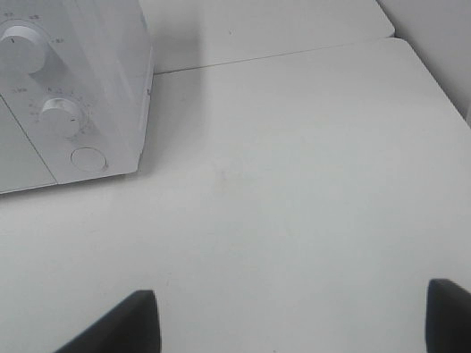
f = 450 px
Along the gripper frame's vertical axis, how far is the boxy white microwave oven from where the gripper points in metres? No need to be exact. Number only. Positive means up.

+0.05

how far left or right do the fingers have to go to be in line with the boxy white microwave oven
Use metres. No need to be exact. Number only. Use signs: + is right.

-0.19

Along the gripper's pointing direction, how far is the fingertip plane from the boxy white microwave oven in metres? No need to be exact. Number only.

0.34

